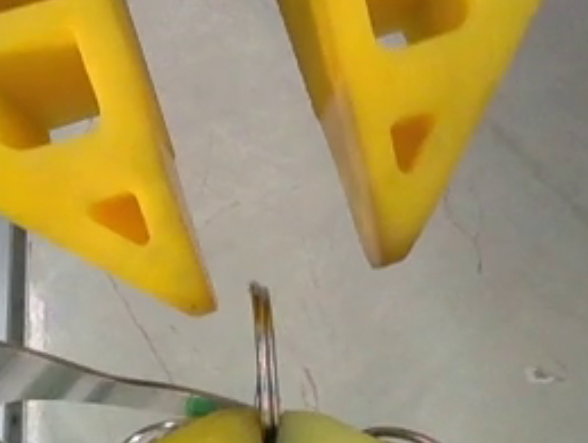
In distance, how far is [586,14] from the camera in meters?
0.342

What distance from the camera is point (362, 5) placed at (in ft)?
0.282

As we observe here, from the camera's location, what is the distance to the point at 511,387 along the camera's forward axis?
0.285m

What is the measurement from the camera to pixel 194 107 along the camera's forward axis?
13.14 inches

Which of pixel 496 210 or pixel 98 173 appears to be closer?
pixel 98 173

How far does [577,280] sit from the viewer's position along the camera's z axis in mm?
298

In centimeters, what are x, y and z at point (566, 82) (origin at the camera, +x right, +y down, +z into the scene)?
(10.1, -5.1, 33.0)

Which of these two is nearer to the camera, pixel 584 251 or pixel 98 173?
pixel 98 173

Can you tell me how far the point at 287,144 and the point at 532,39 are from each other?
0.103 m

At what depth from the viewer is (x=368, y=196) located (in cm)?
9.4

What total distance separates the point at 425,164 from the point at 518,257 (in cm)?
21.9

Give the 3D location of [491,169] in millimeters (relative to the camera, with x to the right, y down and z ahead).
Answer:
(69, -19, 317)

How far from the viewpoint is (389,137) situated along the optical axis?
90 millimetres

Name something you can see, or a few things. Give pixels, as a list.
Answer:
- keyring (262, 341)

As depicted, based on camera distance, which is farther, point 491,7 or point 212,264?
point 212,264

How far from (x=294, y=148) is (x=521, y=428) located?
0.395ft

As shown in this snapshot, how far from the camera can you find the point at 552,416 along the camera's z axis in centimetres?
28.0

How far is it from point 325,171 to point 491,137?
0.199 feet
